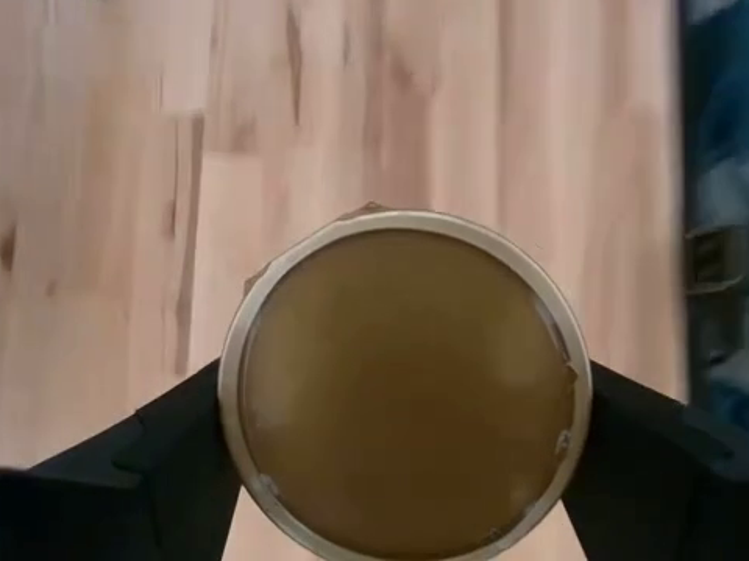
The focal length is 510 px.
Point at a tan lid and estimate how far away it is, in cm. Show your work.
Position in the image: (406, 388)
Edges: (235, 388), (574, 399)
Apparent size = √((574 − 235)² + (399 − 388)²) = 339 px
True size ≈ 5.3 cm
Depth = focal length × true size ÷ apparent size = 510 × 5.3 ÷ 339 = 8.0 cm
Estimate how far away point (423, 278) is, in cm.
7.8
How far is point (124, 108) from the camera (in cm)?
38.0
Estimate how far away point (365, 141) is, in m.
0.385
